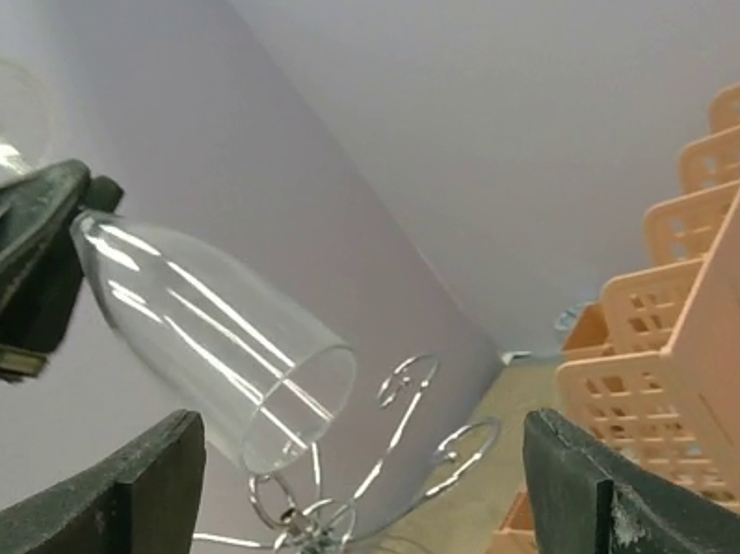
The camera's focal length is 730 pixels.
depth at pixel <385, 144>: 93.8 cm.
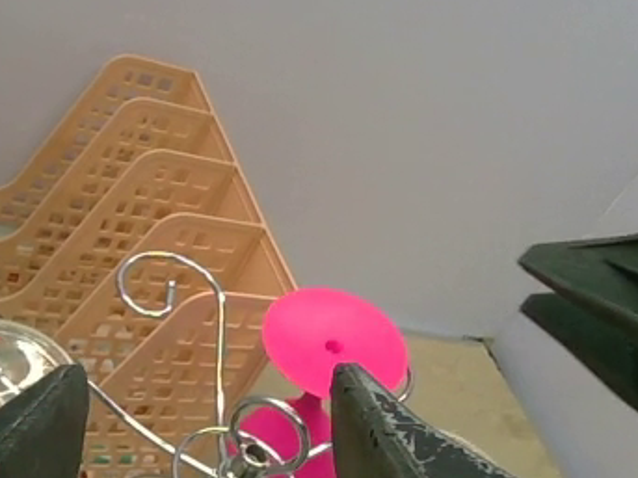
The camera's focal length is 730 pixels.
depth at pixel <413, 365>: 98.9 cm.
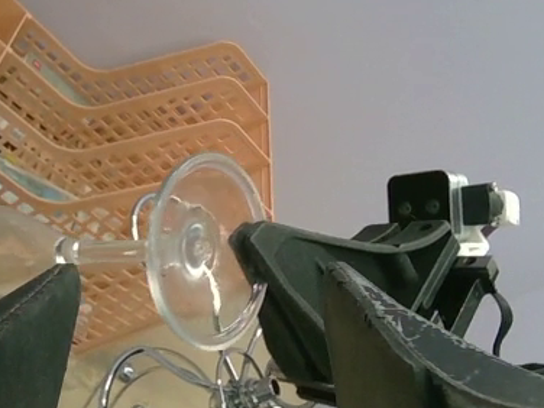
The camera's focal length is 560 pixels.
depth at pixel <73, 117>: 68.1 cm.
